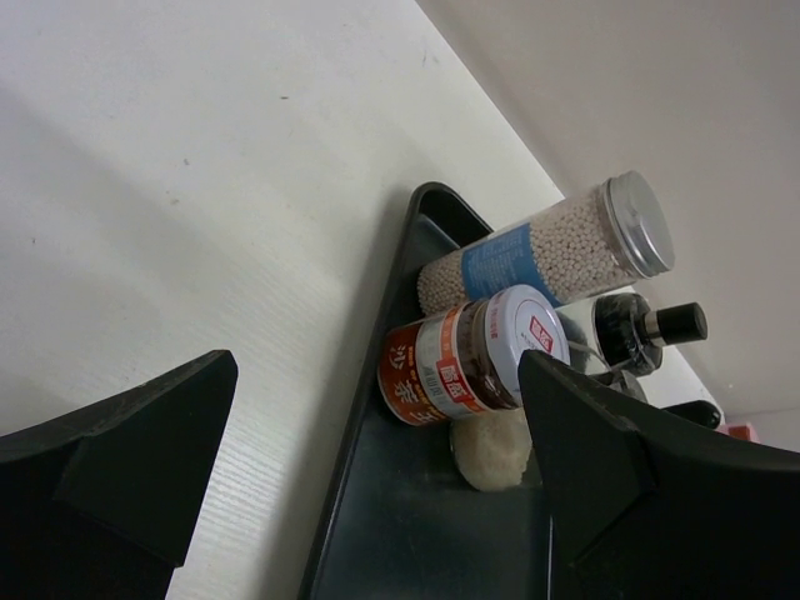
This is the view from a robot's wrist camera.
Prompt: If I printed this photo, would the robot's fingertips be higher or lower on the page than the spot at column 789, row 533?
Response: The robot's fingertips are higher in the photo.

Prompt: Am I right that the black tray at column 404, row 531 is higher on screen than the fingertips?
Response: No.

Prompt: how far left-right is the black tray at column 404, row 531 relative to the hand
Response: For the fingers to line up with the black tray, the hand should shift 0.012 m to the right.

